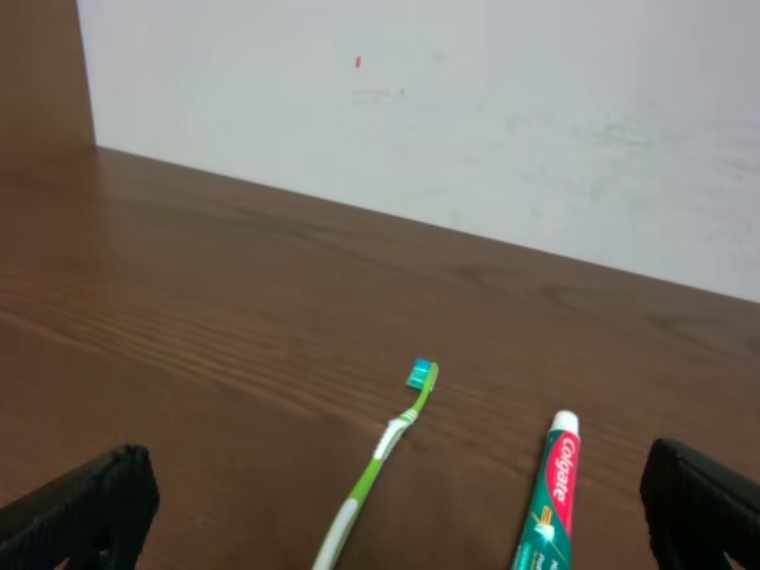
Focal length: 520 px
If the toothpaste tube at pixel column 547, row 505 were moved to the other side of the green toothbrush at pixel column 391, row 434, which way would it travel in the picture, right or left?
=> left
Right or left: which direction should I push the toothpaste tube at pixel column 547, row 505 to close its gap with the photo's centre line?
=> left
